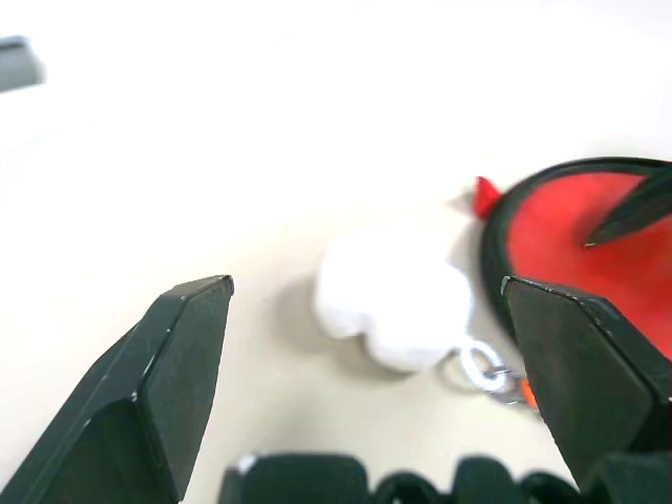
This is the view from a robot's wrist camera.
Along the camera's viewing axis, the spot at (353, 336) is 7.1in out.
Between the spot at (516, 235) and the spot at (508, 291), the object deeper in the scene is the spot at (516, 235).
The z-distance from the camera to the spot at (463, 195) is 9.8in.
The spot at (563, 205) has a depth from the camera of 9.3in.
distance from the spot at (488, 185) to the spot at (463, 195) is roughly 0.6in
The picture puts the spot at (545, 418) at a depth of 3.3in.
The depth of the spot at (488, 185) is 9.6in.
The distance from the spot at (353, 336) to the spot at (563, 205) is 5.9in.
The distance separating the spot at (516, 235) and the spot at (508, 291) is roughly 5.1in.
